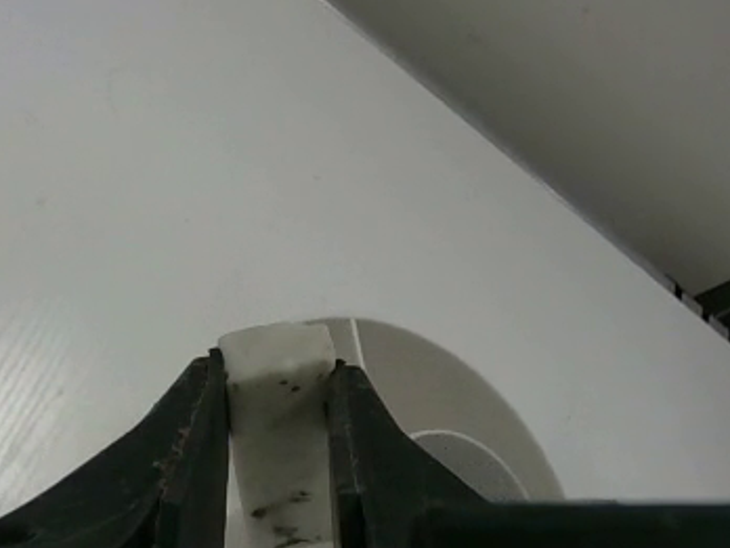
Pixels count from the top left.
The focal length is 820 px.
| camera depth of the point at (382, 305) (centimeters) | 39 |
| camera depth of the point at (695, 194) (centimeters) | 59 |
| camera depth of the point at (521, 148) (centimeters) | 59 |
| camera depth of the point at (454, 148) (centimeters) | 49 |
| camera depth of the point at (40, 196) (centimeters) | 31 |
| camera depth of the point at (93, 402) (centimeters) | 29 |
